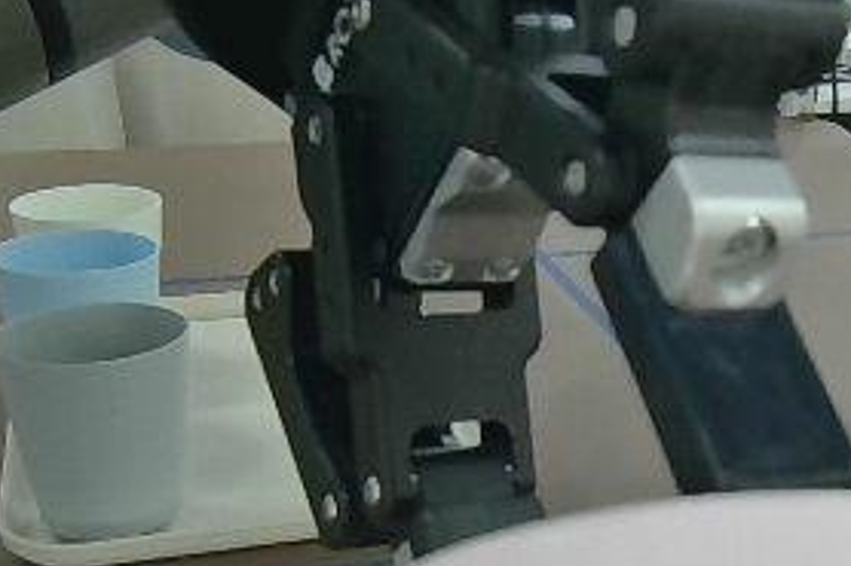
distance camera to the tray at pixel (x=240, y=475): 64.6 cm
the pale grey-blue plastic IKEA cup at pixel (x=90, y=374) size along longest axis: 9.8 cm
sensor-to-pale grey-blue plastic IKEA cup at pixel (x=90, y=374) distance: 54.6 cm
